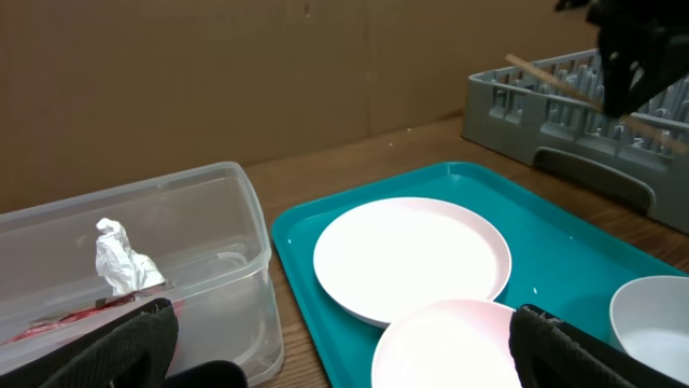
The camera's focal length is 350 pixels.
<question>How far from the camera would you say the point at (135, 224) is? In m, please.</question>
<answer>0.346 metres</answer>
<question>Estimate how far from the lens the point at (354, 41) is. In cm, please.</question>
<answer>57.9 centimetres</answer>
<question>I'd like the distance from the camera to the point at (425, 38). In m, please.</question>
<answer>0.621 metres</answer>
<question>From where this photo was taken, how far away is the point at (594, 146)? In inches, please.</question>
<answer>16.6 inches</answer>
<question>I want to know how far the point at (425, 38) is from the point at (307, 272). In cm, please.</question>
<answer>48.1 centimetres</answer>
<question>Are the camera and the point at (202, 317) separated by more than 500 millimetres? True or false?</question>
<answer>false</answer>
